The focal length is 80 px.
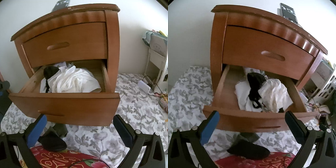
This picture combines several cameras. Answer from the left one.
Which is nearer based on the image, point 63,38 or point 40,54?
point 63,38

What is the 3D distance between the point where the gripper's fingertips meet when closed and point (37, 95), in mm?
127

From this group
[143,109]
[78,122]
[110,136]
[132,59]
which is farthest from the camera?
[132,59]

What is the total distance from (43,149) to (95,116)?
223 mm

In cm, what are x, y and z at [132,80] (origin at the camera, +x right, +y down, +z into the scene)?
(41.7, -4.1, 58.8)

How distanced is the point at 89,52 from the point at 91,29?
0.09 meters

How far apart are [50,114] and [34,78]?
244mm

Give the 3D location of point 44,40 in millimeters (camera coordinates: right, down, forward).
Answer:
(-158, -184, 264)

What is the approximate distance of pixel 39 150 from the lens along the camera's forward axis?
6.53 inches

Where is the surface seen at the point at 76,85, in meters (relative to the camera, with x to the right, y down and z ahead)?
(-0.027, 0.004, 0.269)

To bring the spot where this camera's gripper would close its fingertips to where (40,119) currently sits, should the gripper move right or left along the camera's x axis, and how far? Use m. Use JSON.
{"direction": "left", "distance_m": 0.048}

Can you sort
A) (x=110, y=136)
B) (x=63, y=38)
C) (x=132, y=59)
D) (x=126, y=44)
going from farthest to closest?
(x=132, y=59) > (x=126, y=44) > (x=110, y=136) > (x=63, y=38)

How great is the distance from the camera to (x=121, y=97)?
0.47m

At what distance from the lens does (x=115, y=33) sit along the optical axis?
221mm

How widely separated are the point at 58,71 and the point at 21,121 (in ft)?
1.53

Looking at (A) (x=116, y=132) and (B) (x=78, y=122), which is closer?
(B) (x=78, y=122)

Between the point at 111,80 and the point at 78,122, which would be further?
the point at 111,80

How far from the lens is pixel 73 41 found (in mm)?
266

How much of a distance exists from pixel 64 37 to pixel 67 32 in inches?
0.85

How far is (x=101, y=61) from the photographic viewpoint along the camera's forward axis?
0.38 metres

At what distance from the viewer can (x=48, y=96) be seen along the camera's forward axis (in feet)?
0.56

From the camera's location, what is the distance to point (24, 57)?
0.30 metres

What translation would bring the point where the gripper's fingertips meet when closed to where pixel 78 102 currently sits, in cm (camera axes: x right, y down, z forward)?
(-0.5, -1.0, 4.1)

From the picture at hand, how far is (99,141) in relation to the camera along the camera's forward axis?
288 millimetres

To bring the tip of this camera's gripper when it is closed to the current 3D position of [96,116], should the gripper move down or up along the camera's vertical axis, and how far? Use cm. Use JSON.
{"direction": "down", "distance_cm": 3.9}

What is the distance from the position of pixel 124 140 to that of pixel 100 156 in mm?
284

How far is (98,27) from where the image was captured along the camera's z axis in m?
0.22
